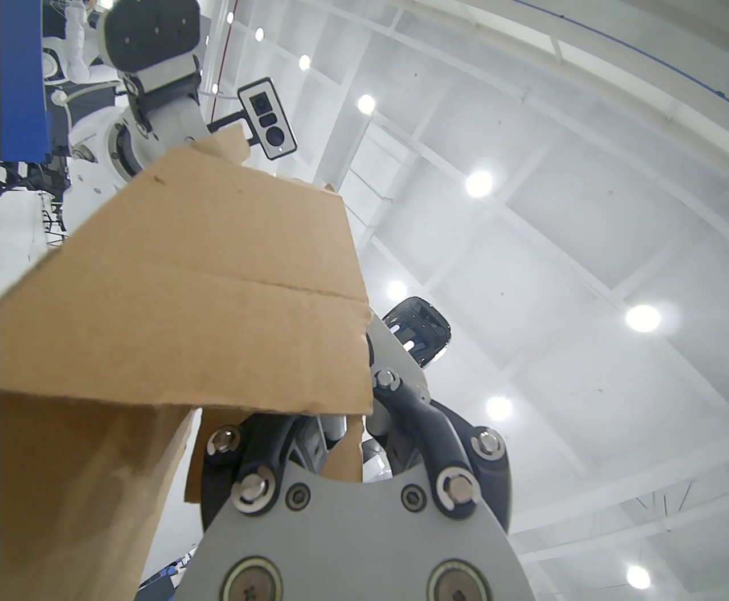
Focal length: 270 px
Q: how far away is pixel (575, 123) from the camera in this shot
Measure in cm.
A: Maybe 385.4 cm.
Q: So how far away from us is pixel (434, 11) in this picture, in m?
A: It's 4.481 m away.
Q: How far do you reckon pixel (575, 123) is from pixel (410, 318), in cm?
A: Around 536.3 cm, point to point.
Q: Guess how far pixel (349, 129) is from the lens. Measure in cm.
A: Estimated at 651.1 cm.
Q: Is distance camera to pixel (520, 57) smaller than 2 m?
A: No.
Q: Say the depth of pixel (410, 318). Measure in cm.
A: Looks like 63.3 cm.
